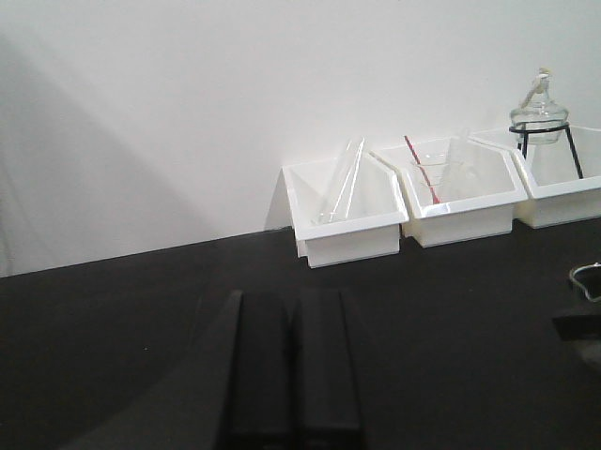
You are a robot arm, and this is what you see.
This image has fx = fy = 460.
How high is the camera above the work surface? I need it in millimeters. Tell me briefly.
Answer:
The camera is 273 mm above the work surface.
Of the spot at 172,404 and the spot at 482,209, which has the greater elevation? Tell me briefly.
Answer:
The one that's higher is the spot at 172,404.
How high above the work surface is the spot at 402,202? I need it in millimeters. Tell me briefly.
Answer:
The spot at 402,202 is 76 mm above the work surface.
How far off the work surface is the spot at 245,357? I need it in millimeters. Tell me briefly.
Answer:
Relative to the work surface, the height of the spot at 245,357 is 222 mm.
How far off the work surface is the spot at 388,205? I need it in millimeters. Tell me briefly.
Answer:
The spot at 388,205 is 68 mm above the work surface.
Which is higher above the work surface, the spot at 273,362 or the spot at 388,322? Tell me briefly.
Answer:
The one that's higher is the spot at 273,362.
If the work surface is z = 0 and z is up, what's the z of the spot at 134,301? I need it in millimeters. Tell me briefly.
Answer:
The spot at 134,301 is 0 mm above the work surface.
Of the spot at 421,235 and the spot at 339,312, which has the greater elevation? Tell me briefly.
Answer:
The one that's higher is the spot at 339,312.
